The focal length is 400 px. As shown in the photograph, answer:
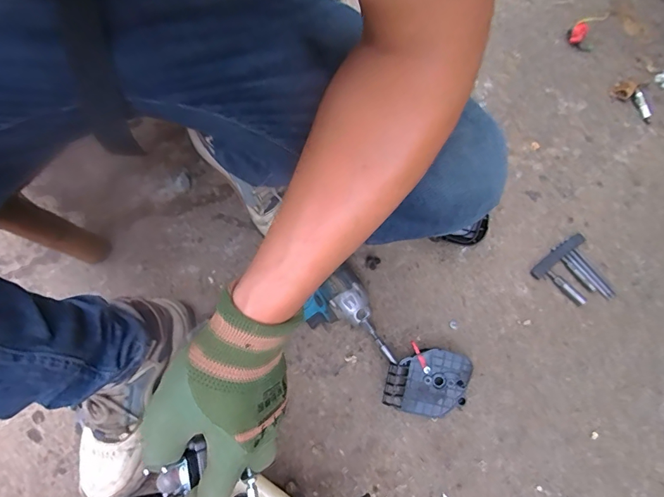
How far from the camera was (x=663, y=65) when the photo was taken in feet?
1.959

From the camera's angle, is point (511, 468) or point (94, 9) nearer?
point (94, 9)

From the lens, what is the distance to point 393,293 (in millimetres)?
605

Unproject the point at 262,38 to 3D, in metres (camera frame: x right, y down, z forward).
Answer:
(-0.057, -0.176, 0.345)

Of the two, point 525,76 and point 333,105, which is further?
point 525,76

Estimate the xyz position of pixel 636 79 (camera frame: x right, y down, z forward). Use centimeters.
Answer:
(47.5, -26.3, 59.7)

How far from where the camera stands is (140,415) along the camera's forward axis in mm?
553

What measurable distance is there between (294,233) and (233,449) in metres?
0.146

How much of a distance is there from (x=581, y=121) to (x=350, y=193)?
1.806 feet

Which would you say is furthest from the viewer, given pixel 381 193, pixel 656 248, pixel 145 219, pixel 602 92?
pixel 145 219

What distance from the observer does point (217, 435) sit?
26.4 cm

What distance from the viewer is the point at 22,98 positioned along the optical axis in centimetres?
32.7

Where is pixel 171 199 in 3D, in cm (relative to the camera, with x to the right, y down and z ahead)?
(-28.6, -8.8, 74.9)

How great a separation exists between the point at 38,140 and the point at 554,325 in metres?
0.621

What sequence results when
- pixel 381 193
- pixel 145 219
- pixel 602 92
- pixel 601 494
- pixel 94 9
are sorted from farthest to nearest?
pixel 145 219 → pixel 602 92 → pixel 601 494 → pixel 94 9 → pixel 381 193

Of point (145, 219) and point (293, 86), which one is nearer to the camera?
point (293, 86)

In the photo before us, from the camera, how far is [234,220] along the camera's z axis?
2.328 ft

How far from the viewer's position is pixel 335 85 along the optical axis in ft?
0.859

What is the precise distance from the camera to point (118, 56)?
34.0 cm

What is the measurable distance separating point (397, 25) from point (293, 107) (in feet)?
0.458

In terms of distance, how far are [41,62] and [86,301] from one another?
0.901 feet

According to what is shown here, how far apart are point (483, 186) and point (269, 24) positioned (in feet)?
0.741

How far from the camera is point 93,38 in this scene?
1.089ft
